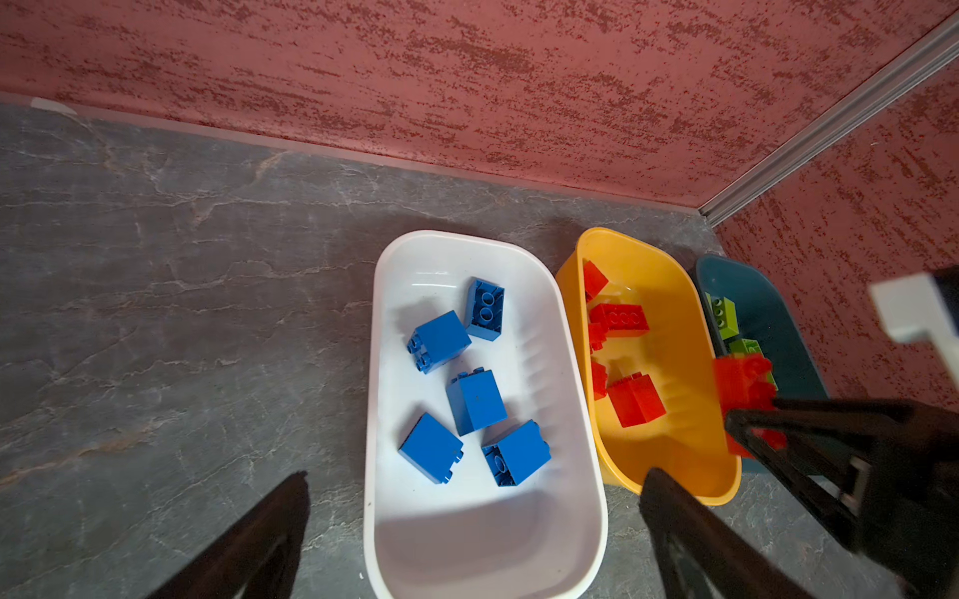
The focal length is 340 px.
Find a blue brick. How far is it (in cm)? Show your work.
Position in the image: (477, 406)
Edge pixels: (451, 407), (499, 392)
Span in the image = √((499 - 451)² + (407 - 392)²) = 50 px
Actual span ≈ 4.1 cm
Depth = focal length · actual span / span in the image = 340 · 4.1 / 50 = 27.9 cm
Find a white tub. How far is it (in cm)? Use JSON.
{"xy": [464, 539], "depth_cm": 25.2}
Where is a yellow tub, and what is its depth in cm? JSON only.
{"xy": [681, 444], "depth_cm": 34.7}
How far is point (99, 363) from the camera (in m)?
0.219
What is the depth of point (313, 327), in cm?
27.8
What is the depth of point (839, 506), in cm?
18.0
